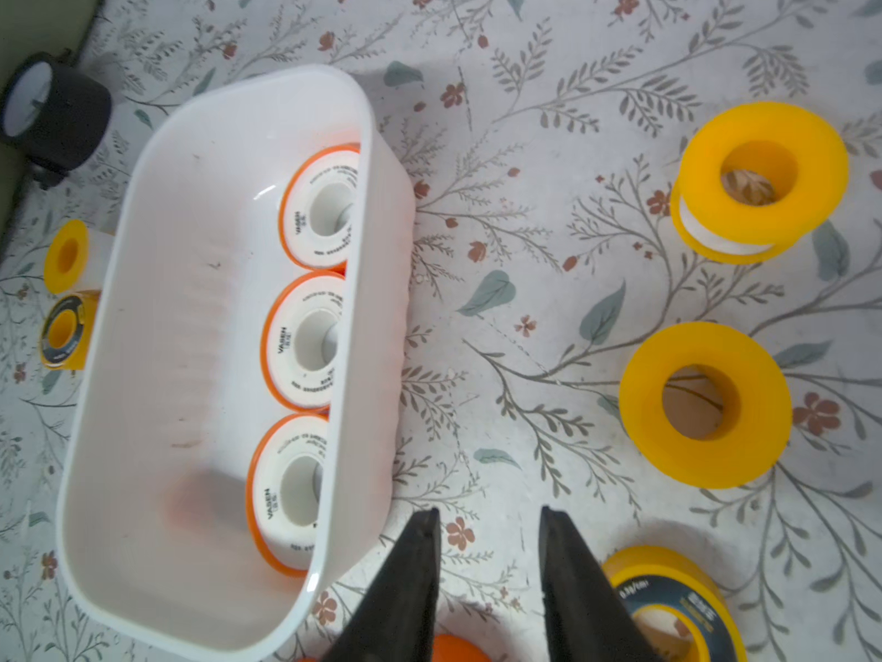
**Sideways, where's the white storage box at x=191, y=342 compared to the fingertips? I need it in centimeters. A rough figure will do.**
19 cm to the left

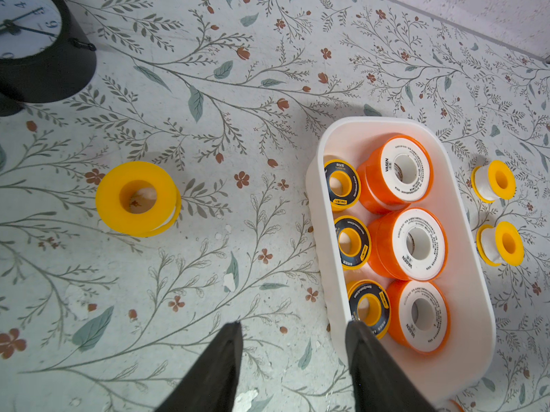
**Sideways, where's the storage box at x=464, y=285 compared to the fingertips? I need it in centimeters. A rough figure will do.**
18 cm to the right

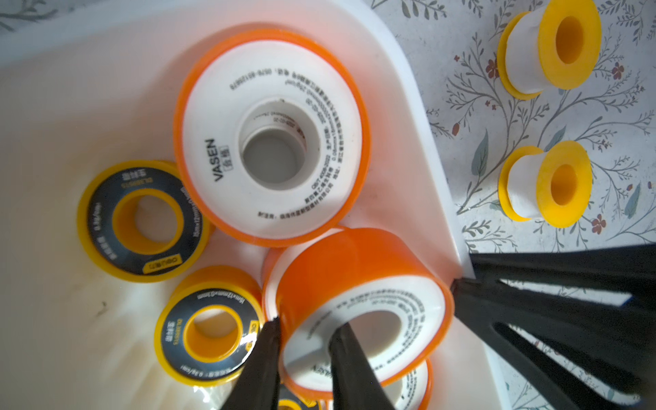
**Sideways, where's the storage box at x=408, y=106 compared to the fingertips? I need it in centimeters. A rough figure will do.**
3 cm to the right

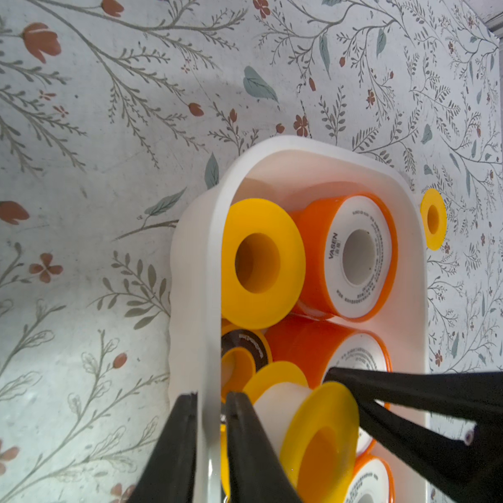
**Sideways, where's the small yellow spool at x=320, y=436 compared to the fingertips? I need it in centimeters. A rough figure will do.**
4 cm to the right

